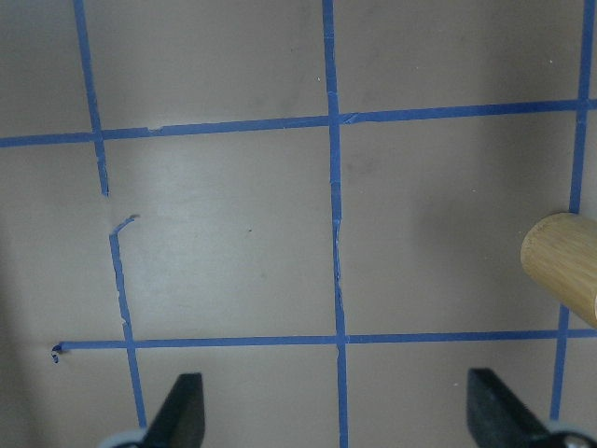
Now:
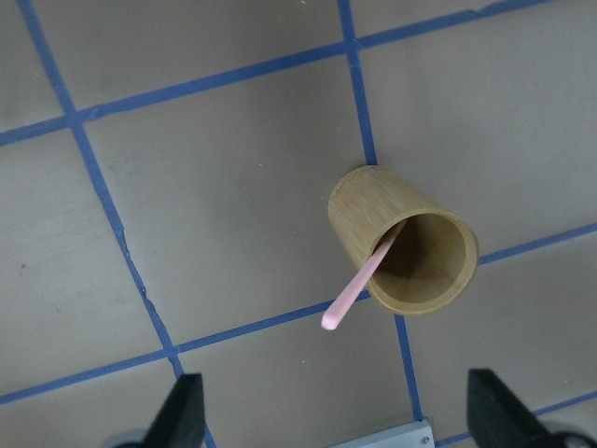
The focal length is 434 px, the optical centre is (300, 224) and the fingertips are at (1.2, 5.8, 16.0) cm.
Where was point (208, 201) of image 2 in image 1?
[419, 212]
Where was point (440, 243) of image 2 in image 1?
out of view
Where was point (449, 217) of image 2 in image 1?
out of view
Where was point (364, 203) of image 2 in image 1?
[588, 240]
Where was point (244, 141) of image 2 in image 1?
[466, 167]
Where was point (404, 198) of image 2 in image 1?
out of view
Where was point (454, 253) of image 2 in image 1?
out of view
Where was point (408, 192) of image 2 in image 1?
out of view
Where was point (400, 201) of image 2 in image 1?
out of view
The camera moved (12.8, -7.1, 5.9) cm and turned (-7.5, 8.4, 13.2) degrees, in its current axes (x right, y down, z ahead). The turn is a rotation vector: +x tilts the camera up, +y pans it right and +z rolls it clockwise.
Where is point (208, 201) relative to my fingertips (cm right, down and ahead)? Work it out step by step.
Match in image 1: (419, 212)
Lens distortion: small
With the camera's turn undone = (419, 212) rotated by (7.5, -8.4, -13.2) degrees = (342, 137)
Parallax in x = 342 − 208 = 134 px
Pixels from centre = 342 − 300 = 42 px
Depth = (focal length × move right − pixels from centre × move ahead) ÷ parallax = (434 × 12.8 − 42 × 5.9) ÷ 134 = (5555.2 − 247.8) ÷ 134 = 5307.4 ÷ 134 = 39.6 cm
Right of the camera = (x − centre x) × depth ÷ focal length = (208 − 300) × 39.6 ÷ 434 = -8.4 cm
Down from the camera = (y − centre y) × depth ÷ focal length = (201 − 224) × 39.6 ÷ 434 = -2.1 cm
From the fingertips = (right, down, depth) − fingertips = (-8.4, -2.1, 39.6) − (1.2, 5.8, 16.0) = (-9.6, -7.9, 23.6) cm
If I closed now, would that point be between the fingertips? no
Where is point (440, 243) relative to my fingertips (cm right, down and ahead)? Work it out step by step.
Match in image 1: out of view, so can't triangulate
Depth ≈ 33.9 cm
Right of the camera = (x − centre x) × depth ÷ focal length = (440 − 300) × 33.9 ÷ 434 = 10.9 cm
Down from the camera = (y − centre y) × depth ÷ focal length = (243 − 224) × 33.9 ÷ 434 = 1.5 cm
From the fingertips = (right, down, depth) − fingertips = (10.9, 1.5, 33.9) − (1.2, 5.8, 16.0) = (9.7, -4.3, 17.9) cm
If I closed now, would that point be between the fingertips? no
